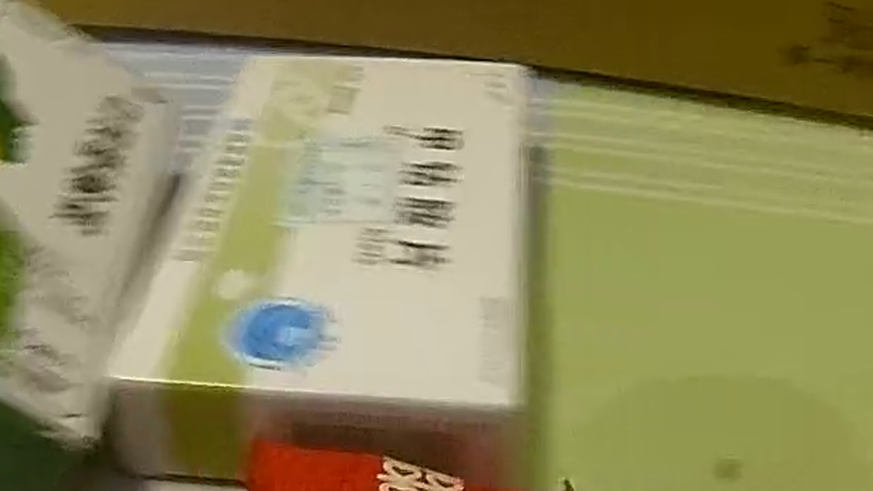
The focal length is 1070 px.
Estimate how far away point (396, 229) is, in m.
0.207
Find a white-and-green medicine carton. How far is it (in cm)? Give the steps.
Position in the image: (332, 287)
Opposite edges: (148, 265), (526, 271)
Span in the image = √((526 − 148)² + (271 − 265)²) = 378 px
Actual span ≈ 7.2 cm
Depth = focal length × actual span ÷ span in the image = 1070 × 7.2 ÷ 378 = 20.4 cm
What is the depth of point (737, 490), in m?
0.187
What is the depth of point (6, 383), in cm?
16.4
